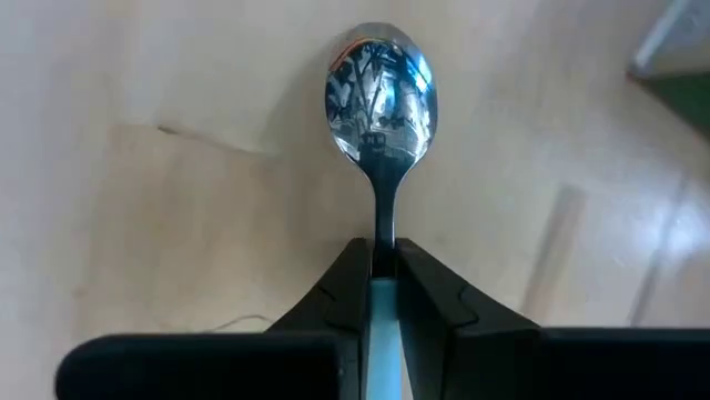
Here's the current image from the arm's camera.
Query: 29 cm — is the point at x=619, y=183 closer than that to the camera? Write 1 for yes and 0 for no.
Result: 1
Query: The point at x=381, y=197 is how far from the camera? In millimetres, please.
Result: 94 mm.
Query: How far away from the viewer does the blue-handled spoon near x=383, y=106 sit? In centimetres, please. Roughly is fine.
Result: 9 cm.
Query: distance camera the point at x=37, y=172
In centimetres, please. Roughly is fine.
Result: 9 cm.
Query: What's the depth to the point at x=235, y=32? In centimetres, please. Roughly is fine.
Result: 9 cm.
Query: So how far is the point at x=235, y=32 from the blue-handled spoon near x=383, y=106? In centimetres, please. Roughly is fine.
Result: 4 cm.
